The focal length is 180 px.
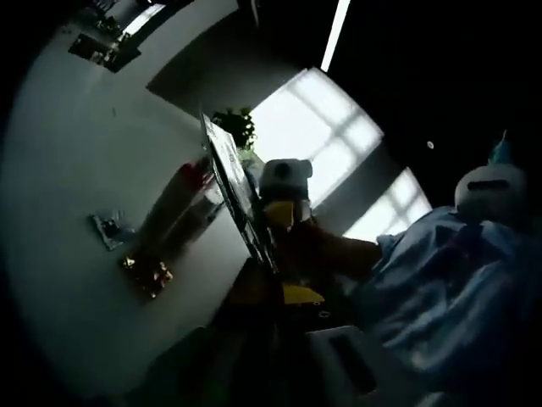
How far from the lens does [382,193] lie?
8.152ft

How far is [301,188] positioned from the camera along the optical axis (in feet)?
0.854

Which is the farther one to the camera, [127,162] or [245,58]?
[245,58]

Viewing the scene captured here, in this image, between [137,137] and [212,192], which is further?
[137,137]

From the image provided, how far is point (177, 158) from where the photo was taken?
533 mm

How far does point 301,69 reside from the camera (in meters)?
2.321

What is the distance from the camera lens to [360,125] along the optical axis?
240.2 cm

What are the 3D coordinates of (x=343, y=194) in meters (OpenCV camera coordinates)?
(1.030, -0.127, 2.540)

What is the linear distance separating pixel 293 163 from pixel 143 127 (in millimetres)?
539

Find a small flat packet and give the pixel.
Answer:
[107, 229]

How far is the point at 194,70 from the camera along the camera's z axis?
224.9cm

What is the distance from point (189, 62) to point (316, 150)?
2.756 metres

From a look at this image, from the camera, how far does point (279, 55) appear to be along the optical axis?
2.265m

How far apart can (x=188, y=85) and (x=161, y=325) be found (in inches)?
131.08

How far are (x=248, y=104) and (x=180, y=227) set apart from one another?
105.46 inches

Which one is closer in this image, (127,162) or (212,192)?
(212,192)

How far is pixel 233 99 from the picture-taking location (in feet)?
7.887

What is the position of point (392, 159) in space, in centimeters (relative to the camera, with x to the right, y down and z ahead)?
(193.1, -70.5, 241.3)
